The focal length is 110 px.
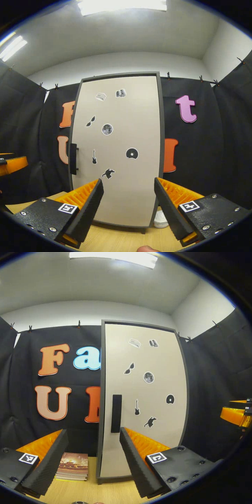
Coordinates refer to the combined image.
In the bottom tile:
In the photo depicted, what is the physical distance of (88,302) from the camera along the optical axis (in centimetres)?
153.9

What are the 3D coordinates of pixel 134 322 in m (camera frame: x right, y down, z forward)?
(0.064, -0.330, 0.527)

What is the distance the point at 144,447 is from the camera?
0.097 m

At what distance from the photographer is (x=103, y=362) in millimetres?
412

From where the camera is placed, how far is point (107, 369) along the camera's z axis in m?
0.417

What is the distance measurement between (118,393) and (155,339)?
13.50 inches

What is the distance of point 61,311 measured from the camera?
1.361m

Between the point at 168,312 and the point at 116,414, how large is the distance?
257.4 cm

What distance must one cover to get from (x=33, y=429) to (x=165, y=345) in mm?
1199

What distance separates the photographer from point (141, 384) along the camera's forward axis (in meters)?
0.443

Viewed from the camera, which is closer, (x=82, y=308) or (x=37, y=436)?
(x=37, y=436)

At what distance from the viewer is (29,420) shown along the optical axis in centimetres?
62.1

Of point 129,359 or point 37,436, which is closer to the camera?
point 129,359

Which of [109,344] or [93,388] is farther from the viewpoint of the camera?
[93,388]

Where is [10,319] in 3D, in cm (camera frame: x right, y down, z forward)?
(-215.3, -144.1, 99.7)

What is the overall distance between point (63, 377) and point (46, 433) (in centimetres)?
57.8

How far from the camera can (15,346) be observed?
0.664 m

